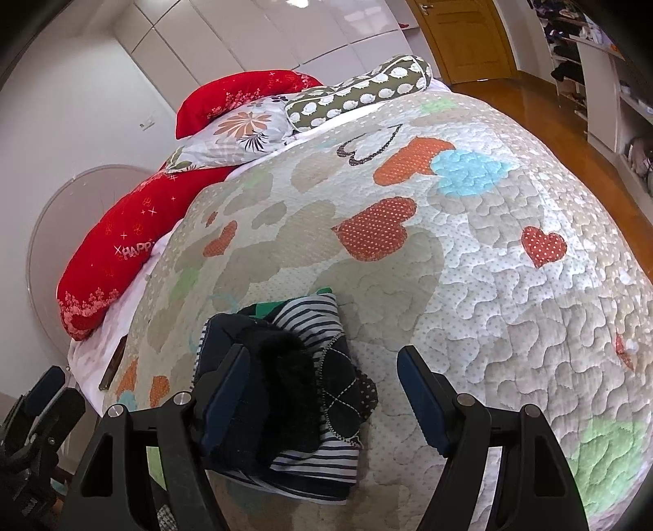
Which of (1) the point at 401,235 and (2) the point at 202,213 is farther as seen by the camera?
(2) the point at 202,213

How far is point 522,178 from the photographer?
0.18m

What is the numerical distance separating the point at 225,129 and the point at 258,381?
774 mm

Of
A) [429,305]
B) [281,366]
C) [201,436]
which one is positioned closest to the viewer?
[201,436]

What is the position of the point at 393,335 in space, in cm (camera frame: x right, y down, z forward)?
(5.2, 3.9, 17.5)

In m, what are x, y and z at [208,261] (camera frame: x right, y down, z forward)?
(-0.200, -0.036, 0.408)

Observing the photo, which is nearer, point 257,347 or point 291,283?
point 257,347

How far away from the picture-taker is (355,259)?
238 mm

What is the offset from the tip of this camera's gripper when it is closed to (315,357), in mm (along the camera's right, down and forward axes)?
(-5, 12, 26)

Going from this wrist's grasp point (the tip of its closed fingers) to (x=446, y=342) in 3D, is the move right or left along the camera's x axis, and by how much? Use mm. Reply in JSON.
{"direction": "right", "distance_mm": 83}

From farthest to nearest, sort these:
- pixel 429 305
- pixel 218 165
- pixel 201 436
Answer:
1. pixel 218 165
2. pixel 429 305
3. pixel 201 436

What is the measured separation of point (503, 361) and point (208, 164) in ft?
2.77

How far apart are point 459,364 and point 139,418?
0.17m

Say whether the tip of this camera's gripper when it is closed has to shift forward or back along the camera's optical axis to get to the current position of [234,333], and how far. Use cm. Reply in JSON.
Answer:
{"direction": "forward", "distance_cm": 3.8}

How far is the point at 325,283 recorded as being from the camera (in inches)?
9.41

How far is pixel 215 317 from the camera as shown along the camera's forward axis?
0.612 ft

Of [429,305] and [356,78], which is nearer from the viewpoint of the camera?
[429,305]

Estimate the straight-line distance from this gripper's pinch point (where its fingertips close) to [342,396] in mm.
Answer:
39

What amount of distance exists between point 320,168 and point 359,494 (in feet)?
1.42

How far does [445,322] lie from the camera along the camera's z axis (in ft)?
0.53

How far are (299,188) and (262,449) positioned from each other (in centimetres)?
36.9

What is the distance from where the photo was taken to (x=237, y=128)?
24.92 inches

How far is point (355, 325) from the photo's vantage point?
0.20 metres

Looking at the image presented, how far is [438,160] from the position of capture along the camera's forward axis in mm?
254

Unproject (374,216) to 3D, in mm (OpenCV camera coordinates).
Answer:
(56, -70, 259)

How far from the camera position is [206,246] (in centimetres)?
45.5

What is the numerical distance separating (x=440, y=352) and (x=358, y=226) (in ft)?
0.53
